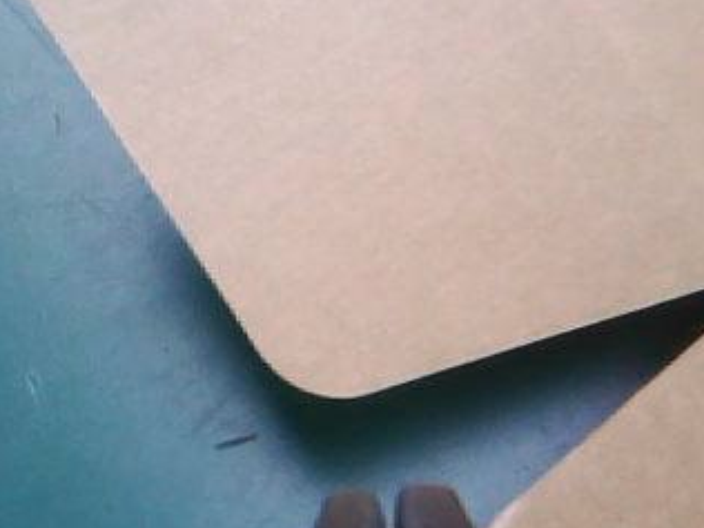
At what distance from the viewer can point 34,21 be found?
303 mm

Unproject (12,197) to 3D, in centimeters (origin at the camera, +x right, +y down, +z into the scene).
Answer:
(-8.7, -1.7, 28.5)

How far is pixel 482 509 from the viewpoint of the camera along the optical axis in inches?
10.19

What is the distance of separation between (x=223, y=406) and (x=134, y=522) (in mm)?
34

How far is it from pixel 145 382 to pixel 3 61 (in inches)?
3.85

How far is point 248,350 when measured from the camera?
27.1cm

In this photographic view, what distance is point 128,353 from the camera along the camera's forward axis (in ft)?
0.890

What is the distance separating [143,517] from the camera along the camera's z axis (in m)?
0.257

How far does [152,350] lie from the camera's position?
0.271 m

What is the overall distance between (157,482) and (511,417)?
0.086 metres

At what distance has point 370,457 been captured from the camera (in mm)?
263

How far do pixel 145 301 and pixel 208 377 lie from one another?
25 millimetres

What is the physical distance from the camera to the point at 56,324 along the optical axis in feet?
0.897

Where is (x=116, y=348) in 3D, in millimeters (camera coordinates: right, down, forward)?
(-58, 21, 271)

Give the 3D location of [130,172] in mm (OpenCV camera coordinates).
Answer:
(-57, -24, 288)

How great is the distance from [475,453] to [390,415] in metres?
0.022

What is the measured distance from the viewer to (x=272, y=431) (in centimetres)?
26.5
